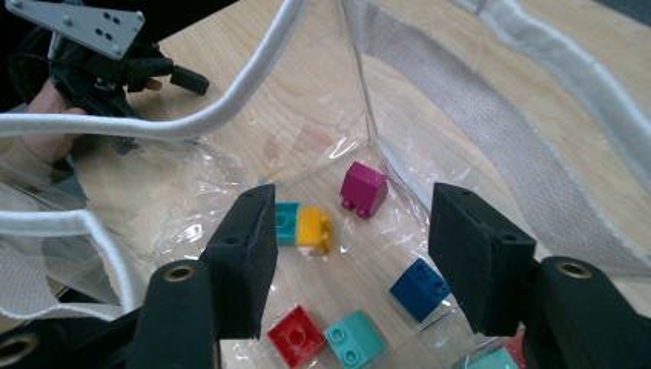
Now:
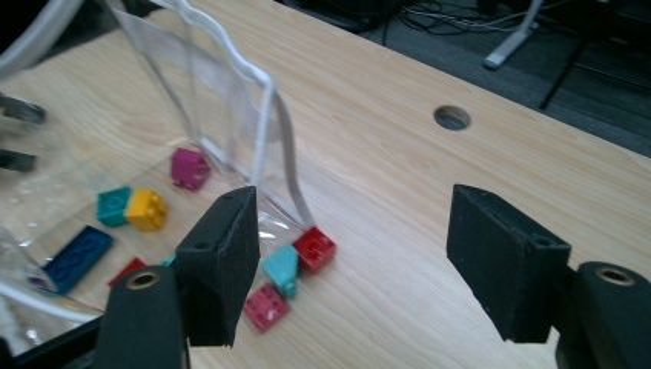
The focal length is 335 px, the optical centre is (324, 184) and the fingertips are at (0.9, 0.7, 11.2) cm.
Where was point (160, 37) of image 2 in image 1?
[397, 36]
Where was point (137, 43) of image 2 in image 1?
[360, 44]
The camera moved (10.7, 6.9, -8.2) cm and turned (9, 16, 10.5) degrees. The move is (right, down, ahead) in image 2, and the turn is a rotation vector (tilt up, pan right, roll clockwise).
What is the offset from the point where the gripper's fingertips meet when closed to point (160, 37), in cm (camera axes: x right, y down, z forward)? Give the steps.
Match in image 1: (397, 36)
Lens distortion: small
With the camera's turn undone = (397, 36) rotated by (-9, -16, -10.5) degrees = (280, 95)
Parallax in x = 280 - 160 = 120 px
Pixels from centre = 280 - 324 = -44 px
Depth = (focal length · move right - pixels from centre · move ahead) / parallax = (335 · 10.7 - (-44) · (-8.2)) / 120 = (3584.5 - 360.8) / 120 = 3223.7 / 120 = 26.9 cm
Right of the camera ≈ -13.3 cm
Down from the camera ≈ -11.9 cm
Offset = (right, down, depth) - fingertips = (-13.3, -11.9, 26.9) - (0.9, 0.7, 11.2) = (-14.2, -12.6, 15.7) cm
Would the fingertips close on that exact spot? no
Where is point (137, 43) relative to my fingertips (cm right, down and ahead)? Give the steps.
Match in image 1: (360, 44)
Lens distortion: small
With the camera's turn undone = (360, 44) rotated by (-9, -16, -10.5) degrees = (246, 105)
Parallax in x = 246 - 137 = 109 px
Pixels from centre = 246 - 324 = -78 px
Depth = (focal length · move right - pixels from centre · move ahead) / parallax = (335 · 10.7 - (-78) · (-8.2)) / 109 = (3584.5 - 639.6) / 109 = 2944.9 / 109 = 27.0 cm
Right of the camera ≈ -15.3 cm
Down from the camera ≈ -11.5 cm
Offset = (right, down, depth) - fingertips = (-15.3, -11.5, 27.0) - (0.9, 0.7, 11.2) = (-16.2, -12.2, 15.8) cm
Would the fingertips close on that exact spot? no
